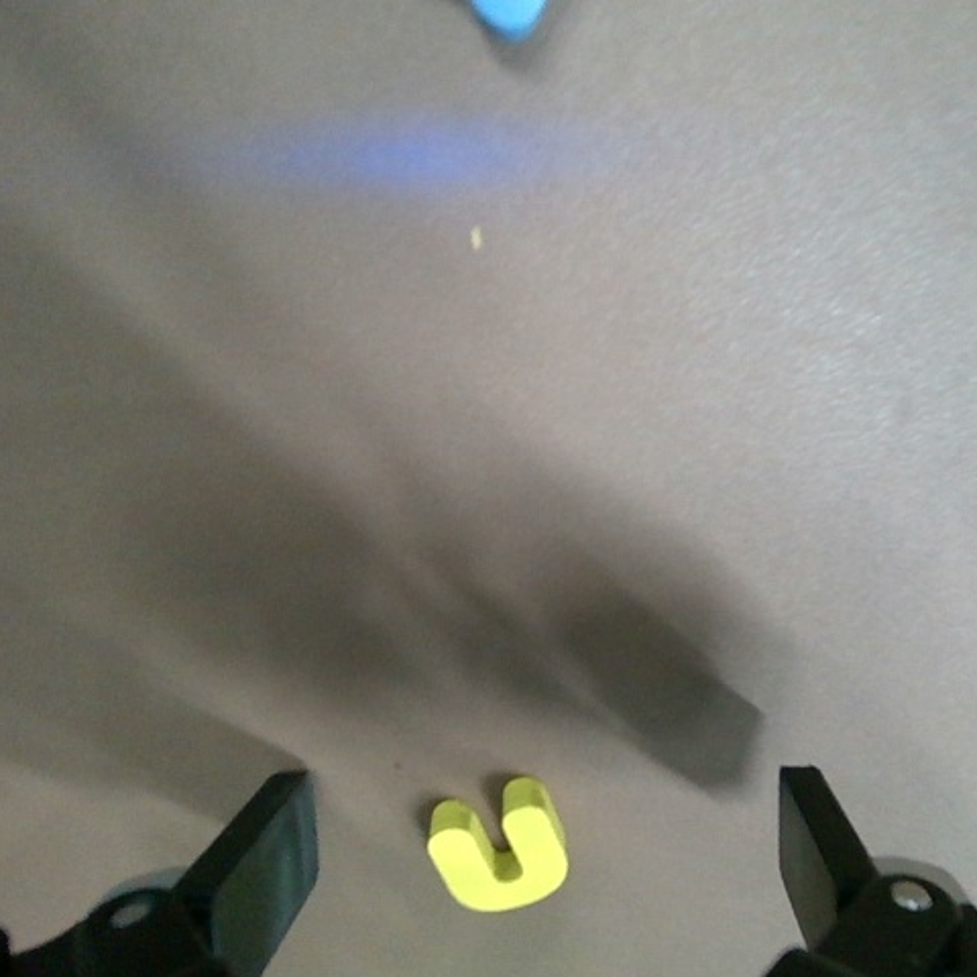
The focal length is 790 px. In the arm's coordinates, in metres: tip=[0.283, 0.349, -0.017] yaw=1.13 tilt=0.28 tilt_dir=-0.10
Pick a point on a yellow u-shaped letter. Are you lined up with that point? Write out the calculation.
Yellow u-shaped letter: at (503, 890)
Where the gripper would land: (549, 778)
Error right in the picture ~ -0.010 m
Error up in the picture ~ -0.010 m
Picture right, in the arm's axes = (cos(yaw), sin(yaw)) = (cos(1.13), sin(1.13)) = (0.427, 0.904)
Picture up, in the arm's axes = (-sin(yaw), cos(yaw)) = (-0.904, 0.427)
Move = error right * picture right + error up * picture up = -0.010 * (0.427, 0.904) + (-0.010) * (-0.904, 0.427) = (0.005, -0.013) m
Goal = tip + move = (0.283, 0.349) + (0.005, -0.013) = (0.288, 0.336) m
Length of the move = sqrt(0.005**2 + (-0.013)**2) = 0.014 m
Lined up (within 0.02 m)? 0.014 < 0.02, so yes
